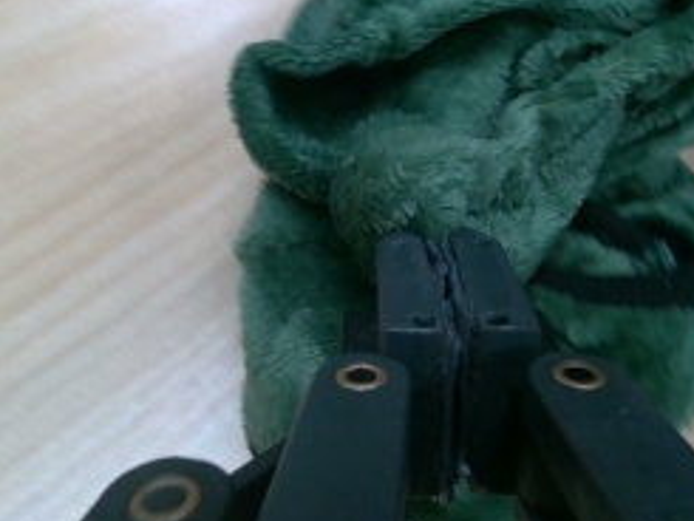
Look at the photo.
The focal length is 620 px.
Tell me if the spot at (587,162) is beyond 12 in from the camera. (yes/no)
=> No
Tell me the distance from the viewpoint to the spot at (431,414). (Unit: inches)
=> 3.1
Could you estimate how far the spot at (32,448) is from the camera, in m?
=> 0.154
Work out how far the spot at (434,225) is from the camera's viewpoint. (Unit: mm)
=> 105
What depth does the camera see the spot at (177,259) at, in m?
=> 0.180
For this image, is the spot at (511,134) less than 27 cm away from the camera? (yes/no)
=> Yes
